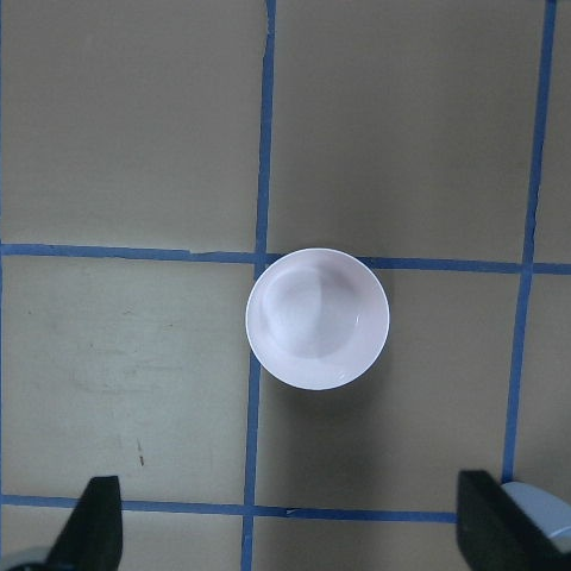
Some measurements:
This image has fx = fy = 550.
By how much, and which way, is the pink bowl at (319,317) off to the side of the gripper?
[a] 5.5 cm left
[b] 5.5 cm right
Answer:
[b]
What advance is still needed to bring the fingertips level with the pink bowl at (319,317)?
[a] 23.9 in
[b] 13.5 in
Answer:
[b]
